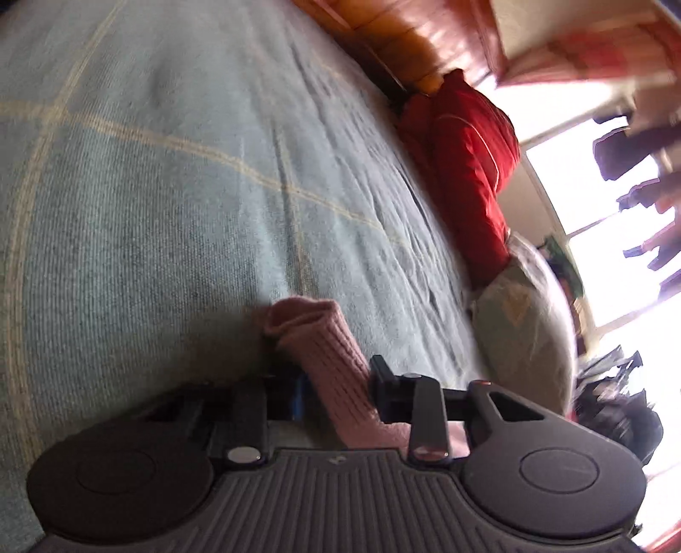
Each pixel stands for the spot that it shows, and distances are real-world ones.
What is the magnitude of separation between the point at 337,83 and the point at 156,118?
417mm

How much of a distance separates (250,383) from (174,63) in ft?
0.564

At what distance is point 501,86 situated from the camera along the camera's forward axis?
112.2 centimetres

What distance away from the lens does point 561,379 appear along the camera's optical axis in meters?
0.526

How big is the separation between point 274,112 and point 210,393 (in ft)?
0.638

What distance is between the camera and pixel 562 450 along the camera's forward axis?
0.171ft

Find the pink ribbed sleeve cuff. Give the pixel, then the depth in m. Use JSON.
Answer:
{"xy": [324, 340], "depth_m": 0.108}

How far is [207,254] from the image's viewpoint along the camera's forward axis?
11.3cm

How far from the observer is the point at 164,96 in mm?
116

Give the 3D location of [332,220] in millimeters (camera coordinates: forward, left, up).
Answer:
(206, 3, 44)

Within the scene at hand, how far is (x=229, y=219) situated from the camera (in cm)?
13.0

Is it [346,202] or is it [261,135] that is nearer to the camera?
[261,135]

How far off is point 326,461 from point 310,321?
0.193 feet

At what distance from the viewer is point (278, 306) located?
123 mm

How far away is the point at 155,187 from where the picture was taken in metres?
0.101

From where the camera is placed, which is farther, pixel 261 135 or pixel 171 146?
pixel 261 135

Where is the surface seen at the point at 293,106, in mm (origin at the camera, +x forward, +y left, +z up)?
(230, 36, 149)

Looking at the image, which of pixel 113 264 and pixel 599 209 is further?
pixel 599 209
